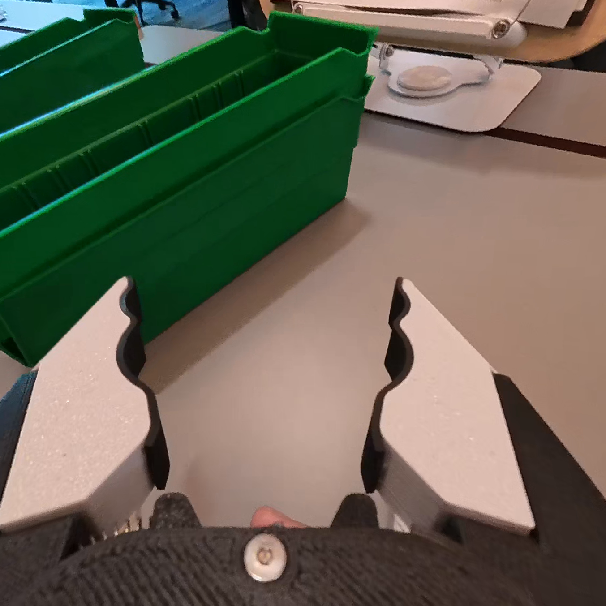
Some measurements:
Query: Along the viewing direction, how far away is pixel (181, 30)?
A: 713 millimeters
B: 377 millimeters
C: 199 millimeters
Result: A
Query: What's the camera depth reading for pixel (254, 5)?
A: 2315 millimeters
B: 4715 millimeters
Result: A
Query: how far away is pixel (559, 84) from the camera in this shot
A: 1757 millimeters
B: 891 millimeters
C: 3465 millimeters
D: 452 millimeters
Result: D
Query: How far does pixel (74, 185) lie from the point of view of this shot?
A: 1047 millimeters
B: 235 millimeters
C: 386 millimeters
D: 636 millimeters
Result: B
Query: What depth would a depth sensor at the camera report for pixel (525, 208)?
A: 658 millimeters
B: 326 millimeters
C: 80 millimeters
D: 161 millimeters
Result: B
